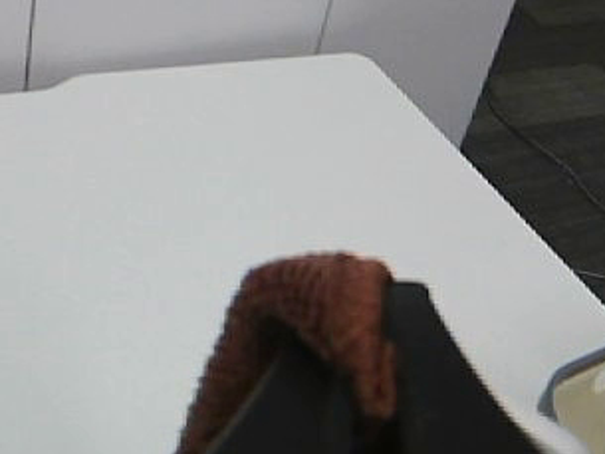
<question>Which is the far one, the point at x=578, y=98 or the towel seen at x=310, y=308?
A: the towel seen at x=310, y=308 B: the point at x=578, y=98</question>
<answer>B</answer>
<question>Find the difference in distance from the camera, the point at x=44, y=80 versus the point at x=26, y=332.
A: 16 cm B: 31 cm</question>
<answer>B</answer>
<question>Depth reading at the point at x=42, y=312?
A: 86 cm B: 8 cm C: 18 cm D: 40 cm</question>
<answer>A</answer>
